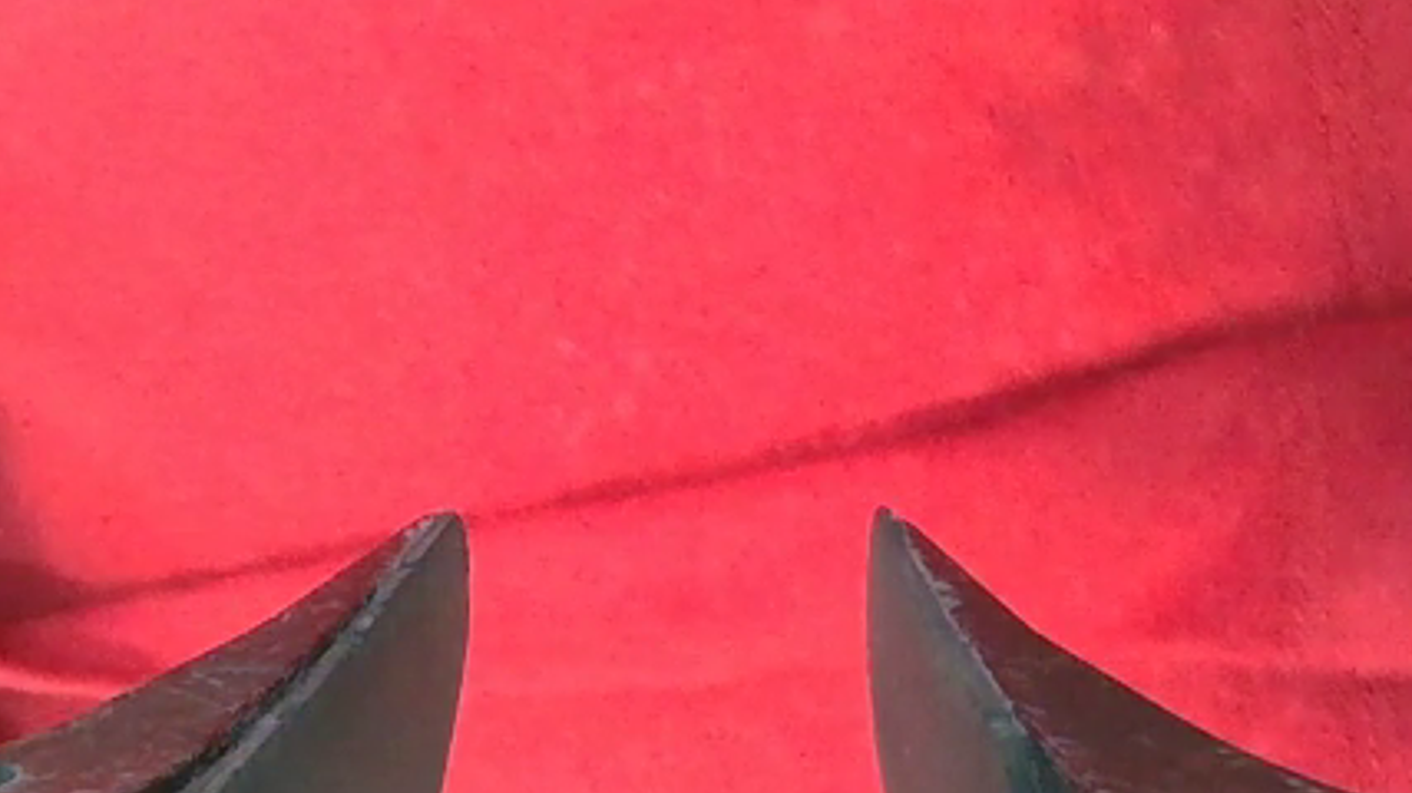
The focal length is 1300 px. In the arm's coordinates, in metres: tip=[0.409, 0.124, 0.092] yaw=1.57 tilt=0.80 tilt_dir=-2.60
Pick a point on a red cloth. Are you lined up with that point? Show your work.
Red cloth: at (656, 90)
Where the gripper would land if lowered straight down: (902, 415)
Gap right in the image ≈ -0.045 m
Gap up in the image ≈ 0.053 m
Image right, in the arm's axes = (cos(yaw), sin(yaw)) = (cos(1.57), sin(1.57)) = (0.001, 1.000)
Image up, in the arm's axes = (-sin(yaw), cos(yaw)) = (-1.000, 0.001)
Move = gap right × image right + gap up × image up = -0.045 × (0.001, 1.000) + 0.053 × (-1.000, 0.001) = (-0.053, -0.045) m
New position = tip + move = (0.409, 0.124) + (-0.053, -0.045) = (0.356, 0.079) m
Length of the move = √((-0.053)² + (-0.045)²) = 0.070 m
Lined up (within 0.02 m)? 0.070 ≥ 0.02, so no
